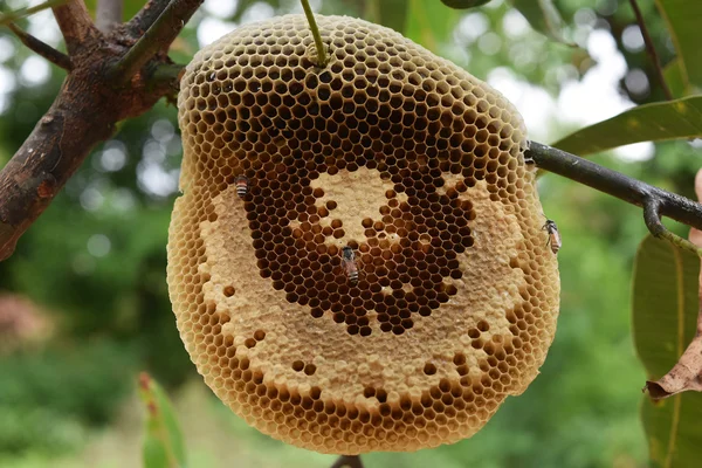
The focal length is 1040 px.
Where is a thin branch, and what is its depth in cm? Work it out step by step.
Location: (41, 48)
Opposite edges: (7, 25), (70, 66)
Span in the image = √((70 − 7)² + (66 − 25)²) = 75 px
Physical span ≈ 2.0 cm
Depth = focal length × physical span / span in the image = 1040 × 2.0 / 75 = 27.7 cm
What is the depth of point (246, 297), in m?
0.276
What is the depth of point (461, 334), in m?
0.273
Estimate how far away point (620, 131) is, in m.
0.308
